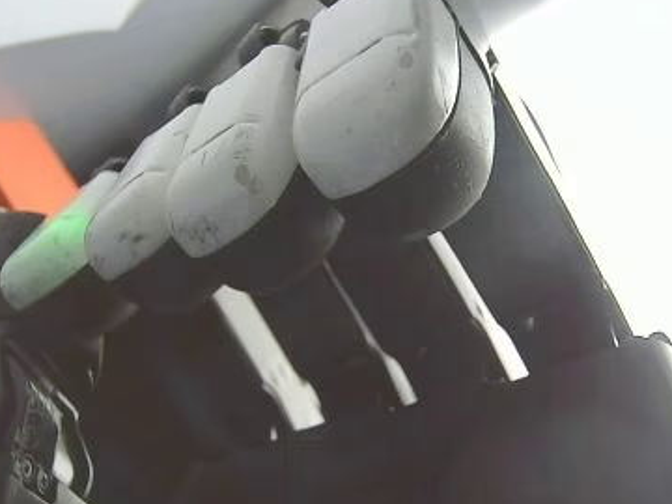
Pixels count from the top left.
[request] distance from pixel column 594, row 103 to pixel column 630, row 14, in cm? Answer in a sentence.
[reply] Taking depth into account, pixel column 594, row 103 and pixel column 630, row 14 are 5.0 cm apart.
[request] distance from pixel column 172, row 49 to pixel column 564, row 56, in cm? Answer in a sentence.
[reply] Taking depth into account, pixel column 172, row 49 and pixel column 564, row 56 are 23.2 cm apart.
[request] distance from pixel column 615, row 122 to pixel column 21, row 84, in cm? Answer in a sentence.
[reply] Taking depth into account, pixel column 615, row 122 and pixel column 21, row 84 are 32.1 cm apart.
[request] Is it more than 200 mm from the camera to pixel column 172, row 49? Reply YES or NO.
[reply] YES
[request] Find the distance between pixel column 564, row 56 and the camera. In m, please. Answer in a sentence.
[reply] Looking through the camera, pixel column 564, row 56 is about 0.365 m away.
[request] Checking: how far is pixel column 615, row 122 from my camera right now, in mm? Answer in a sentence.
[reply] The distance from the camera to pixel column 615, row 122 is 370 mm.
